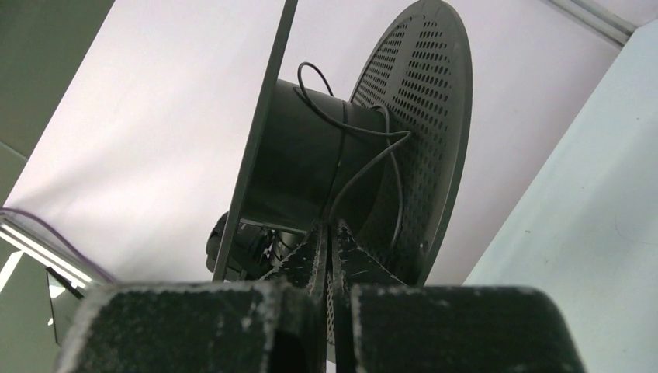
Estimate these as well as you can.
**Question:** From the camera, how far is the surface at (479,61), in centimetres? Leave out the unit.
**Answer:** 69.5

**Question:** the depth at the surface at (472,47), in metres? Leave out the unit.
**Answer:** 0.694

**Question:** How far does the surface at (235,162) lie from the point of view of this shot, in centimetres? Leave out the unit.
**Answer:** 71.6

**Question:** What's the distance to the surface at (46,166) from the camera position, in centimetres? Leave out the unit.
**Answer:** 72.7

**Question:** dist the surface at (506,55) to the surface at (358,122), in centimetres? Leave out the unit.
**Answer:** 67.0

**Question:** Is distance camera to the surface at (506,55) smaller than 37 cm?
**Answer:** No.

